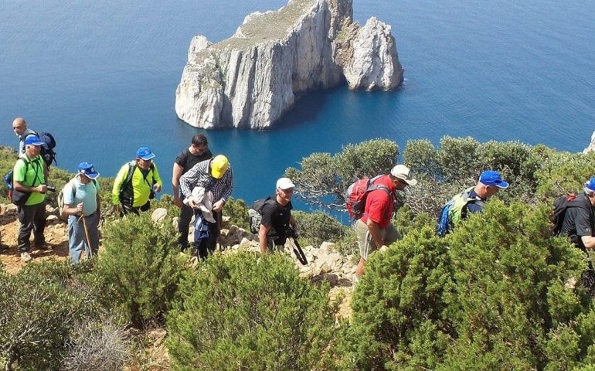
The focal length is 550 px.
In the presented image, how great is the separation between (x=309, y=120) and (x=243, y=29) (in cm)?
1672

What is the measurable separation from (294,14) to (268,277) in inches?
2926

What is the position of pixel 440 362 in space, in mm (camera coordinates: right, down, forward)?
(1180, 1461, 4555)

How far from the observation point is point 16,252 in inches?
342

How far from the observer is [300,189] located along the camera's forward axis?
2141 centimetres

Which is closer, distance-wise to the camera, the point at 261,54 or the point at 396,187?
the point at 396,187

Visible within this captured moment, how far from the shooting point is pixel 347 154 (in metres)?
20.3

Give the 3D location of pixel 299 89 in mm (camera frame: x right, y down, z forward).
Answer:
(261, -12988, 74312)

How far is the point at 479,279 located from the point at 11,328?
394 centimetres

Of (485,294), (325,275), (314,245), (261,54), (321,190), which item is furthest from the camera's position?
(261,54)

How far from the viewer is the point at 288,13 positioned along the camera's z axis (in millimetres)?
75500

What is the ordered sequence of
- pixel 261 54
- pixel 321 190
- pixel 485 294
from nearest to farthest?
pixel 485 294 → pixel 321 190 → pixel 261 54

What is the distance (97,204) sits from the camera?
7.46 meters

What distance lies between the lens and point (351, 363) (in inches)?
183

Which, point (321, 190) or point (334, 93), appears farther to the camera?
point (334, 93)

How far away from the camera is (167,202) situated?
480 inches

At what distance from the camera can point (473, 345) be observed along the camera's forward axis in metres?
4.26

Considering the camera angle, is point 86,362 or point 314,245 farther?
point 314,245

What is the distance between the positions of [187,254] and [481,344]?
3.70m

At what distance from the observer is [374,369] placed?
190 inches

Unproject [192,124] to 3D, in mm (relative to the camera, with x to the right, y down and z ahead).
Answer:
(-11568, -6787, 60812)

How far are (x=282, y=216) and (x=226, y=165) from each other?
941mm

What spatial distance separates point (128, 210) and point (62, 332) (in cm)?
303
